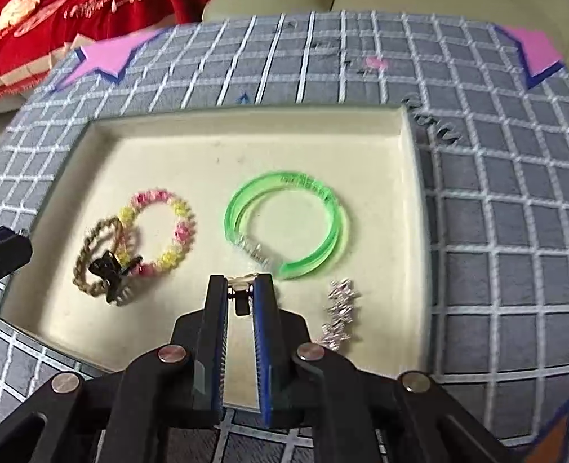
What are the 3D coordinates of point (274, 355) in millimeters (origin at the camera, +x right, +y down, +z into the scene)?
(-2, 31, 82)

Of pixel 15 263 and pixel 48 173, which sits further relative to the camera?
pixel 48 173

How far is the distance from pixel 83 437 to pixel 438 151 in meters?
0.277

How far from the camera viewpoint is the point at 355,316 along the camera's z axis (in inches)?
7.96

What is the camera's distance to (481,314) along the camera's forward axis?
0.190m

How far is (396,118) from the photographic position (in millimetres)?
240

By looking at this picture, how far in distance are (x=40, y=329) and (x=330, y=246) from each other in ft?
0.761

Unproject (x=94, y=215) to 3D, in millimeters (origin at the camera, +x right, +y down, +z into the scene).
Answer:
(-162, -12, 265)

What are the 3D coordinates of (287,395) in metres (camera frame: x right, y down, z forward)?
(0.002, 0.037, 0.072)

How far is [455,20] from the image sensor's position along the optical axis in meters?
0.339

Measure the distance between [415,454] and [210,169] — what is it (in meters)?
0.250

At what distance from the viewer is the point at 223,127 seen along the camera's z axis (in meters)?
0.276

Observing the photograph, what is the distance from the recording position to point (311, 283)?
0.705 feet

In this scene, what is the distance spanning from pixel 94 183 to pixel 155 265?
123 millimetres

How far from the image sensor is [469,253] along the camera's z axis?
21.1 centimetres

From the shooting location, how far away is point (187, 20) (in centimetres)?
71.5

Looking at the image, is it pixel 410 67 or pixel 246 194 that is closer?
pixel 246 194

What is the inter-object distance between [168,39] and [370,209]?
1.203ft

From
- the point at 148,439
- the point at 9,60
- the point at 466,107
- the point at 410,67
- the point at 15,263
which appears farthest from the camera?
the point at 9,60

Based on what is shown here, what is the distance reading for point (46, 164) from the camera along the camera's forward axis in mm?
316

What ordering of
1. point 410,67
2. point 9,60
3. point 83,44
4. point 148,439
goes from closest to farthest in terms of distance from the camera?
point 148,439 < point 410,67 < point 83,44 < point 9,60

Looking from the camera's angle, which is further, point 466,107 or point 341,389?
point 466,107

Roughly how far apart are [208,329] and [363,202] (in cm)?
17.5
